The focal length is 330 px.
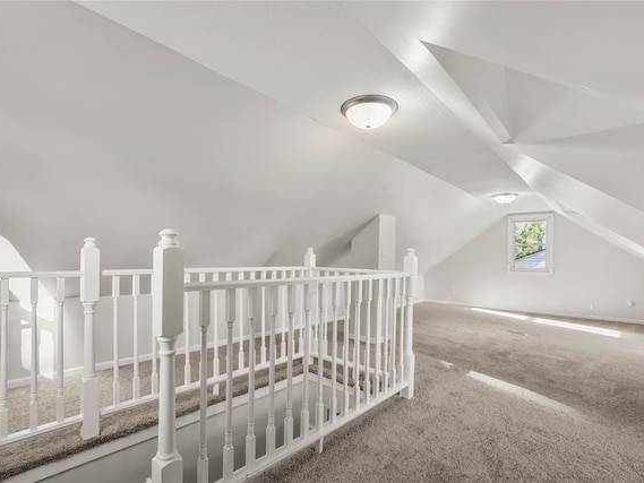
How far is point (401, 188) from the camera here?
401 centimetres

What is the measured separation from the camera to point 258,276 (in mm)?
3504

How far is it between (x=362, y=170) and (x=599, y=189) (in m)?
1.84

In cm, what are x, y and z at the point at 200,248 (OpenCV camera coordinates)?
(-117, 6, 310)

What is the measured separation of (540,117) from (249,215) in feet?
7.71

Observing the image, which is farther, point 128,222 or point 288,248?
point 288,248

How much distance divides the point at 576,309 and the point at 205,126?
6823 millimetres

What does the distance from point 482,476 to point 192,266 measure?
2.81 metres

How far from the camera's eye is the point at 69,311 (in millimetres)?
2781

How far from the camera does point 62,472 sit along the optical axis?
161cm

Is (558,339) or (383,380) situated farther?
(558,339)

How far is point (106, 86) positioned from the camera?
1650 millimetres

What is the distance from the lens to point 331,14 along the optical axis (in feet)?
4.32

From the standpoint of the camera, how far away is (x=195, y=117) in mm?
2010

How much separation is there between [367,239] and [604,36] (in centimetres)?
354

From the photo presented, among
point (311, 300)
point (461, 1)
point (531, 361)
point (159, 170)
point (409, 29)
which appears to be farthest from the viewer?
point (531, 361)

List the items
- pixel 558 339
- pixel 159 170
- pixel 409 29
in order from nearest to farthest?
pixel 409 29
pixel 159 170
pixel 558 339

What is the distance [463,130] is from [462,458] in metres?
2.17

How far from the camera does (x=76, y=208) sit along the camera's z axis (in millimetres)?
2140

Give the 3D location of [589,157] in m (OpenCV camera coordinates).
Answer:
(1.64, -0.51, 2.08)

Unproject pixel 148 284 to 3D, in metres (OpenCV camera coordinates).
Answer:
(-1.75, 0.43, 3.24)

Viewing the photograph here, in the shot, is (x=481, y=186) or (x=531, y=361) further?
(x=481, y=186)

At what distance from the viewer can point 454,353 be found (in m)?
3.63
